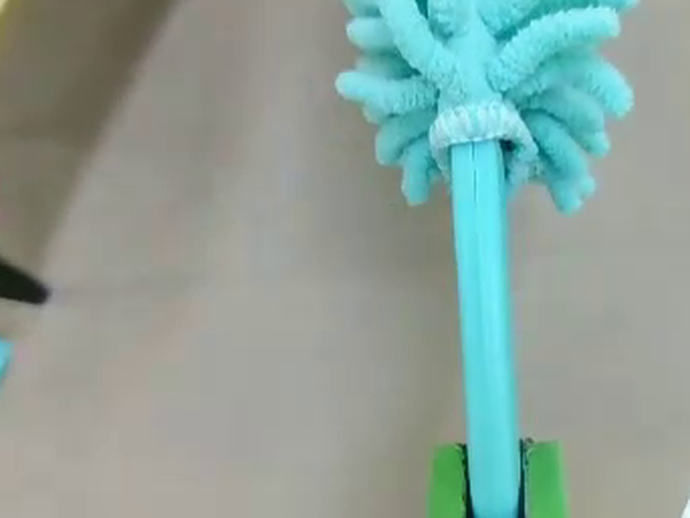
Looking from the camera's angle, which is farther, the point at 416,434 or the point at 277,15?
the point at 277,15

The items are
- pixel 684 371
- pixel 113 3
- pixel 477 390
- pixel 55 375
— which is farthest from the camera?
pixel 113 3

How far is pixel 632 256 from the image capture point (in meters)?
0.397

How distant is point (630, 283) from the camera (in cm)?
39.5

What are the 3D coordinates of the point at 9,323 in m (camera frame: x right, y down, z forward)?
(-0.210, 0.038, 0.422)

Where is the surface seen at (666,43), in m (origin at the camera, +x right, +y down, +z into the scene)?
(0.196, -0.137, 0.412)

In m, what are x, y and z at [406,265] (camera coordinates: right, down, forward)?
(0.034, 0.003, 0.407)

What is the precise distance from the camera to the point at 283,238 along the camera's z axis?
0.415 meters

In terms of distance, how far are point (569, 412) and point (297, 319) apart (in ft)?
0.529

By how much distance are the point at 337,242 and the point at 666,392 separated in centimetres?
20.7

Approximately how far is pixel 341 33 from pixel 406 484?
0.872 feet

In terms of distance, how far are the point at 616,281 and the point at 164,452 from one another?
0.910ft

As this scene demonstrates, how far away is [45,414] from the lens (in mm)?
414

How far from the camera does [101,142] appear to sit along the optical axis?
0.433 meters

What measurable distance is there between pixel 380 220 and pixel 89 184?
0.588ft

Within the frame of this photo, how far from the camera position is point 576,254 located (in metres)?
0.400

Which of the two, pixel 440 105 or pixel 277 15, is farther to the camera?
pixel 277 15

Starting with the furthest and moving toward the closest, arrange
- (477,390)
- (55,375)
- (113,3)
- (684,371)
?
(113,3)
(55,375)
(684,371)
(477,390)

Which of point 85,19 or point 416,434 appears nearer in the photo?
point 416,434

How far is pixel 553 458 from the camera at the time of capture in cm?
13.0

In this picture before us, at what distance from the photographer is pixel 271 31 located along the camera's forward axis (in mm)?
433

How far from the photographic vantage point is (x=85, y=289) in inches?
16.60

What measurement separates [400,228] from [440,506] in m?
0.295
